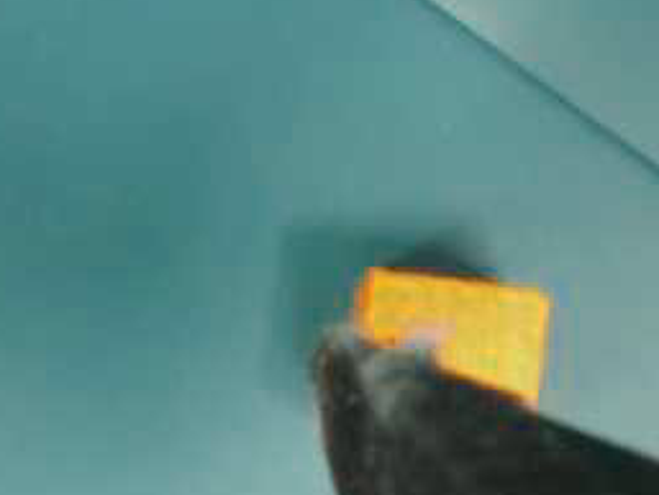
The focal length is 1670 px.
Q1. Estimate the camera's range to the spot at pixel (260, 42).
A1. 10.4 in

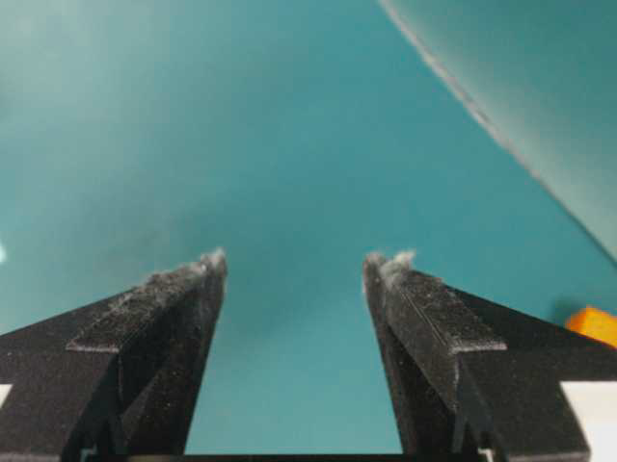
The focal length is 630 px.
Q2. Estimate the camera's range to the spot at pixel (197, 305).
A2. 5.1 in

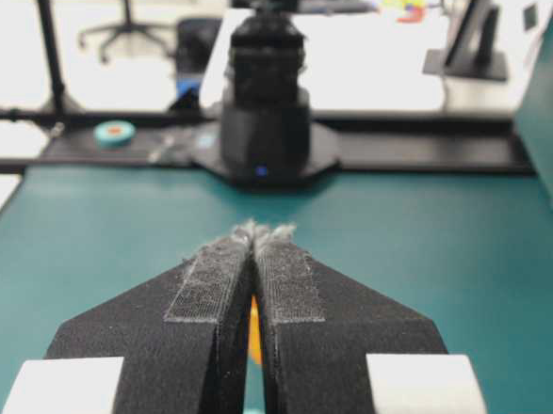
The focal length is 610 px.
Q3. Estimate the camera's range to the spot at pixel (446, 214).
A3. 29.5 in

